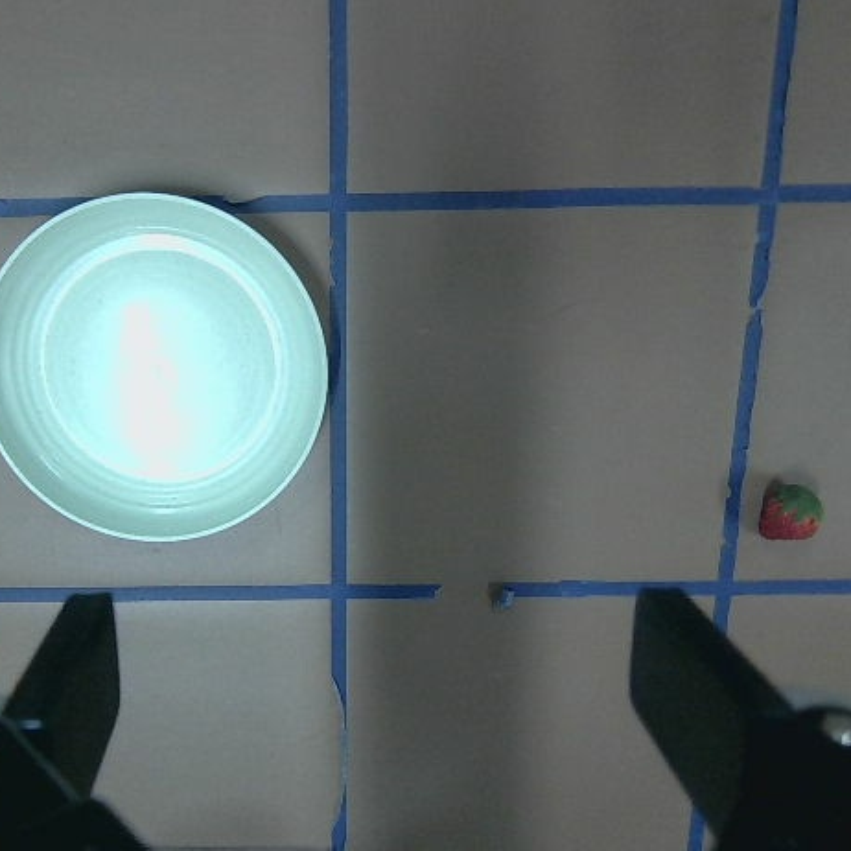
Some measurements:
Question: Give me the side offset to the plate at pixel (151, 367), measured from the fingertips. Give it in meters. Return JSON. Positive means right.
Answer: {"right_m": -0.11}

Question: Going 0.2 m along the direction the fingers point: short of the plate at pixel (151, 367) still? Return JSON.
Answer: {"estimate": true}

